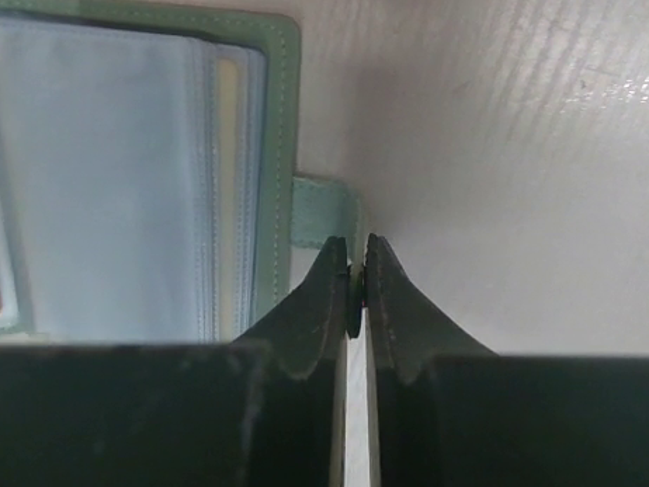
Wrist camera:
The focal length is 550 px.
Prompt: How far is the fingertip position from the wallet seen at (135,208)? Use cm.
Response: Distance is 6.2 centimetres.

